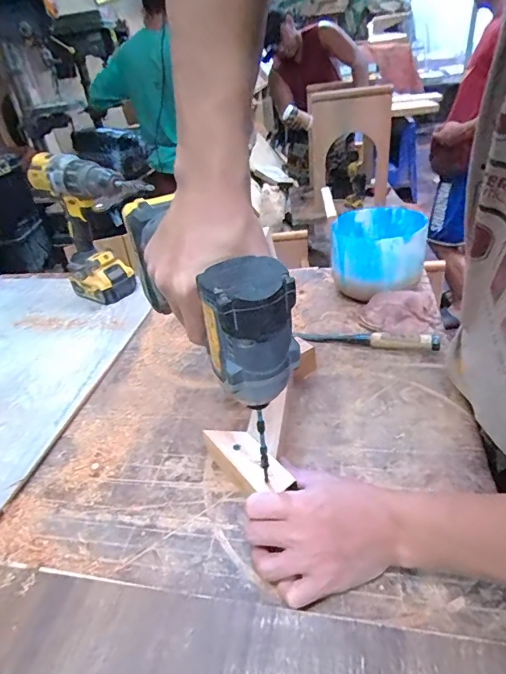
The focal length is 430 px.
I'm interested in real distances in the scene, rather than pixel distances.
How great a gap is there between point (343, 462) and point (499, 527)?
181 millimetres

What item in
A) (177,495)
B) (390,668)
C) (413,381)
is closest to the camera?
(390,668)

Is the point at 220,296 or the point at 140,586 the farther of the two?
the point at 140,586

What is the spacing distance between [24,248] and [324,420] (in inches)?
98.61

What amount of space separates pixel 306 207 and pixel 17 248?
5.629 ft

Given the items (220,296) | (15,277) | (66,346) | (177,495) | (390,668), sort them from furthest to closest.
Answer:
(15,277) → (66,346) → (177,495) → (390,668) → (220,296)

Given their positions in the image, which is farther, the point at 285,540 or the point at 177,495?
the point at 177,495

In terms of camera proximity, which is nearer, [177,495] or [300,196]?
[177,495]

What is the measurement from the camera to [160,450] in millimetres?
509

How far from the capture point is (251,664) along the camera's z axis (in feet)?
1.021

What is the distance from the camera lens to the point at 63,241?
6.817ft

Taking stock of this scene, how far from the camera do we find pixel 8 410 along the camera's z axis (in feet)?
1.967

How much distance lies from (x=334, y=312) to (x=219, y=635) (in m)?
0.509

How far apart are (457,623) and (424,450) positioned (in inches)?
6.67

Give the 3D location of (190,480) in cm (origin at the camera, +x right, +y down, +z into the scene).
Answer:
(-6.8, 15.8, 46.9)

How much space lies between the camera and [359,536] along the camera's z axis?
345 mm

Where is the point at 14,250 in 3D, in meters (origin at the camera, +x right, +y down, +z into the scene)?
(-1.363, -0.495, 2.439)

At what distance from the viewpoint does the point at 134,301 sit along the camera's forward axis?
0.835 meters

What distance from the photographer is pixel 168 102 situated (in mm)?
2222

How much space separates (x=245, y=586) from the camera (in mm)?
369

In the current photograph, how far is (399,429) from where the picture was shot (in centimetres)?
49.2

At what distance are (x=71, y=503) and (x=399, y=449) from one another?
14.31 inches

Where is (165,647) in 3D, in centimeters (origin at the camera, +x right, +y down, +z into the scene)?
(-6.7, 23.8, 32.6)
